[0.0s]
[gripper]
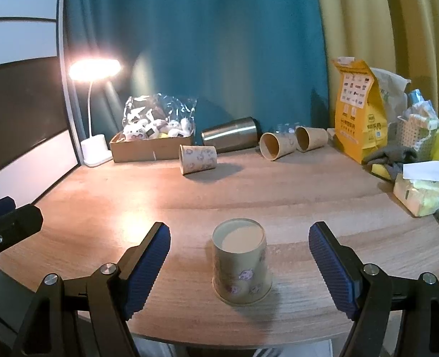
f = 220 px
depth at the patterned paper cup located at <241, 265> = 196 millimeters.
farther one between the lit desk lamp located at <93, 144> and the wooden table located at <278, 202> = The lit desk lamp.
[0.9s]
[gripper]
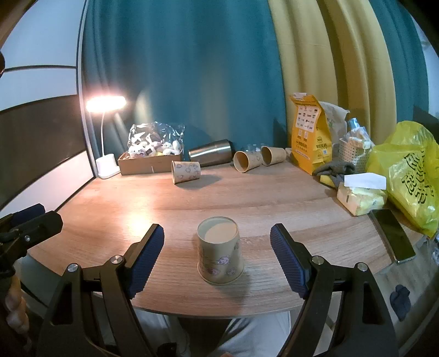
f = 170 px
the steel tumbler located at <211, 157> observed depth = 593 millimeters.
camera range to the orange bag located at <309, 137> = 462 millimeters.
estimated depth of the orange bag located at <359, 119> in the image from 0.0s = 434 millimeters.
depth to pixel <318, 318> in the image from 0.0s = 183 millimeters.
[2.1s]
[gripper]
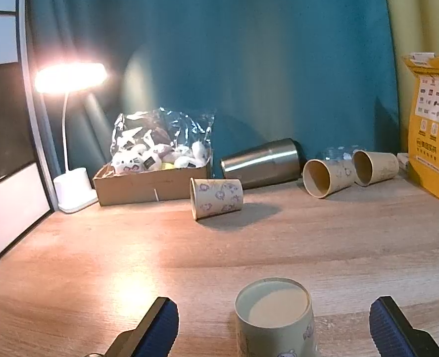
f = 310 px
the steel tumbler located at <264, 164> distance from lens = 588 millimeters.
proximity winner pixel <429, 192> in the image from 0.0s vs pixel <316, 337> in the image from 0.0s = Pixel <316, 337> in the image from 0.0s.
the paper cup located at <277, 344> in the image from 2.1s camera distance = 170 millimeters.
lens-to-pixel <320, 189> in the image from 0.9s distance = 406 millimeters.
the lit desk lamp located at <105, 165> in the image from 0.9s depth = 587 millimeters.
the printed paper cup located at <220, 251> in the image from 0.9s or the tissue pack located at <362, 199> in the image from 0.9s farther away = The tissue pack.
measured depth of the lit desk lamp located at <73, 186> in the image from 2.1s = 663 millimeters.
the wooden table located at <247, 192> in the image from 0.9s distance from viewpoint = 436 millimeters.
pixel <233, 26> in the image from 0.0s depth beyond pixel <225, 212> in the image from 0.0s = 147 millimeters.
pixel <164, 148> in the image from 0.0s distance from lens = 595 millimeters.
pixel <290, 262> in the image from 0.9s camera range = 78 millimeters.
